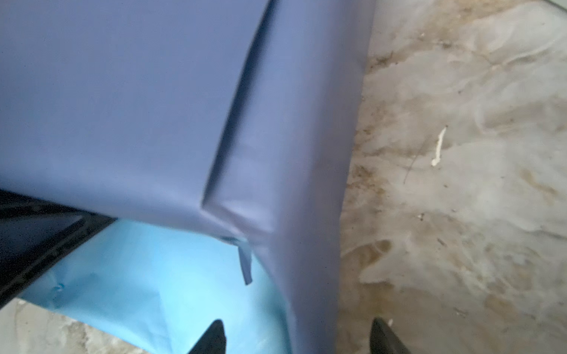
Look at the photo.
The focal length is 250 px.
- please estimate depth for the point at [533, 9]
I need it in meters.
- 0.118 meters.
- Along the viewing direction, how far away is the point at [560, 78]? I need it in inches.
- 4.2 inches.
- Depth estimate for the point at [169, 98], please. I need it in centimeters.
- 6.5 centimeters.
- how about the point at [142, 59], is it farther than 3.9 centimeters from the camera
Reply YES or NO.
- YES.
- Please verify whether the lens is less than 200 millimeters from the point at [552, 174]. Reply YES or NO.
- YES.
